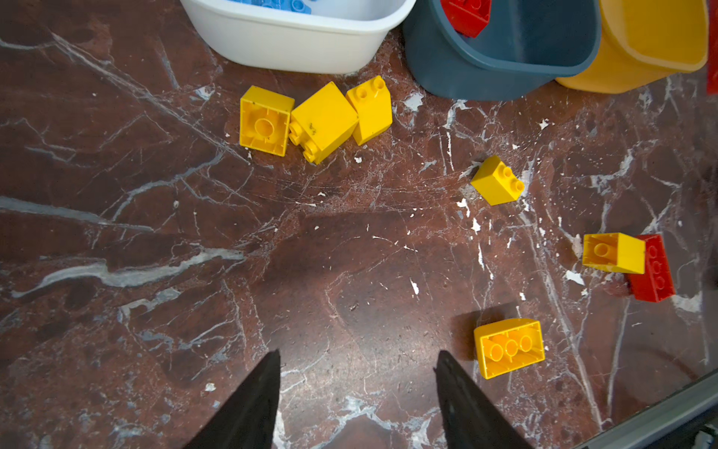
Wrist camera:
**Would advancing the gripper 100 mm along its pointing direction carry the fingertips beyond the point level with the dark teal-blue tub located at (537, 42)? Write 1 for yes and 0 for no.**
0

**Is the gripper to the left or right of the dark teal-blue tub located at (537, 42) in the image?**
left

**in the frame, does the yellow square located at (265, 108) sit left or right of the dark teal-blue tub located at (537, 42)?**
left

**Is the yellow square positioned nearer to the camera than the dark teal-blue tub located at (537, 42), or farther away from it? Answer with closer or farther.**
closer

